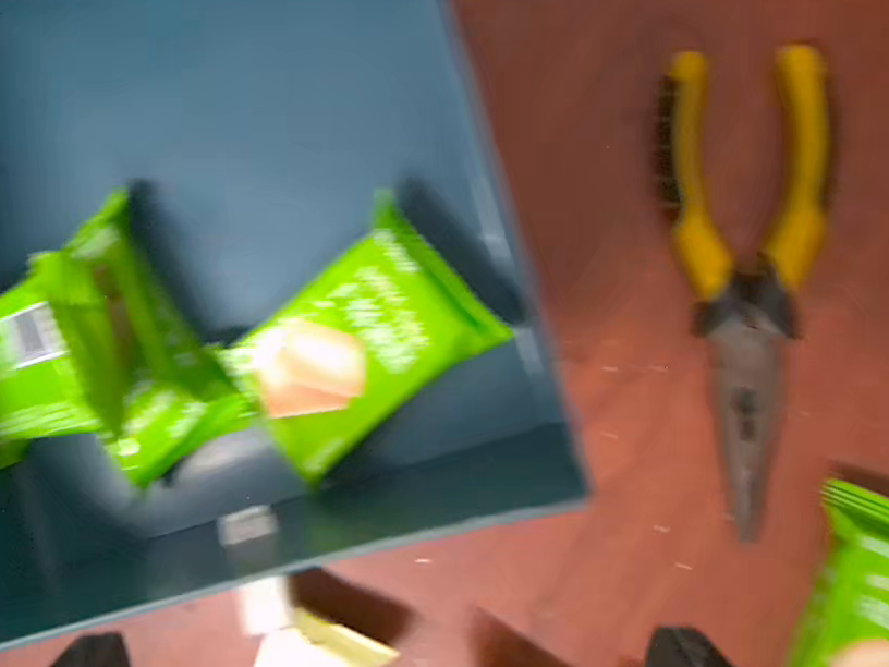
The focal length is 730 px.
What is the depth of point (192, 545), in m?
0.224
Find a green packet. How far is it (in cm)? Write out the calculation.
Position in the image: (386, 319)
Edge pixels: (268, 426), (446, 264)
Span in the image = sqrt((446 - 268)^2 + (426 - 264)^2) = 241 px
Real span: about 6.7 cm
Distance from the camera = focal length * real span / span in the image = 730 * 6.7 / 241 = 20.3 cm
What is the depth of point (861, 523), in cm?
24.3
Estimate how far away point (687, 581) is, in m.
0.262
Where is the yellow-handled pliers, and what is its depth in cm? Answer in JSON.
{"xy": [742, 296], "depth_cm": 25.6}
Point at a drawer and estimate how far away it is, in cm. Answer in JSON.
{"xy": [168, 20], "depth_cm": 23.8}
